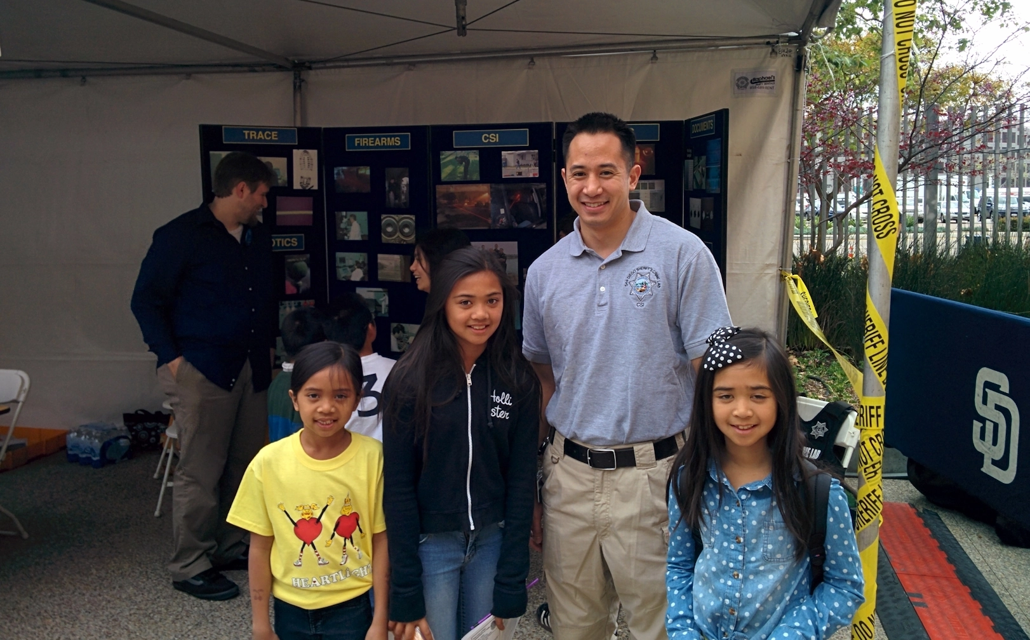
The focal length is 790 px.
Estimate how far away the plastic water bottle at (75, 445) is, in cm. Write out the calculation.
Endpoints: (79, 427), (78, 462)
True size ≈ 25.5 cm
Size in pixels = √((79 - 78)² + (462 - 427)²) = 35 px
Depth = focal length × true size / size in pixels = 790 × 25.5 / 35 = 575.6 cm
